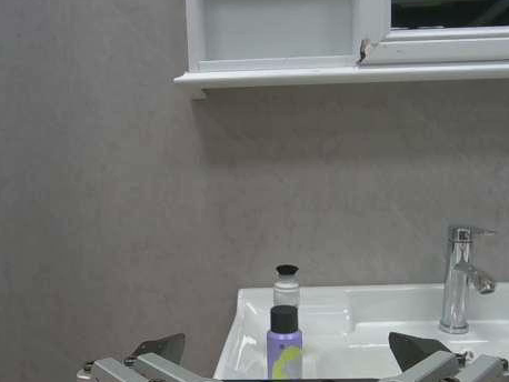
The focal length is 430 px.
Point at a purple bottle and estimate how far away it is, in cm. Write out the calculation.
Position in the image: (283, 340)
Edge pixels: (267, 342), (301, 342)
Size in the image = 301 - 267 = 34 px
Real size ≈ 4.0 cm
Distance = focal length * real size / size in the image = 430 * 4.0 / 34 = 50.6 cm
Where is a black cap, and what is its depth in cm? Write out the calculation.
Position in the image: (283, 315)
Edge pixels: (283, 305), (283, 333)
Size in the image = 333 - 305 = 28 px
Real size ≈ 3.2 cm
Distance = focal length * real size / size in the image = 430 * 3.2 / 28 = 49.1 cm
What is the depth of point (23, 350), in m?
0.85
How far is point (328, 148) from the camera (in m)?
0.78
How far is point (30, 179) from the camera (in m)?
0.80
